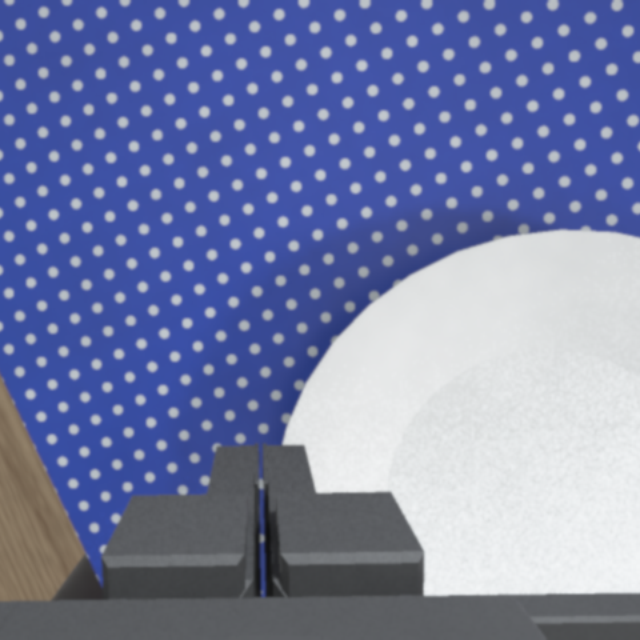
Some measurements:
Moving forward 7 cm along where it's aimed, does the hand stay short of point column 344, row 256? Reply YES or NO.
YES
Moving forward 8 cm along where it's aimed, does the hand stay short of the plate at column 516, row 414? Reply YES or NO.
YES
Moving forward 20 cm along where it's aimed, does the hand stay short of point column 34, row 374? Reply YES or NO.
NO
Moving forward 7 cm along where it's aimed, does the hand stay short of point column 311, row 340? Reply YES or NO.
YES
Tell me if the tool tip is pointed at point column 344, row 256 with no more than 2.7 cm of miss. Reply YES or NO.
NO
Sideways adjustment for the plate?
11.7 cm to the right
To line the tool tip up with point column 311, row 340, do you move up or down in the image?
up
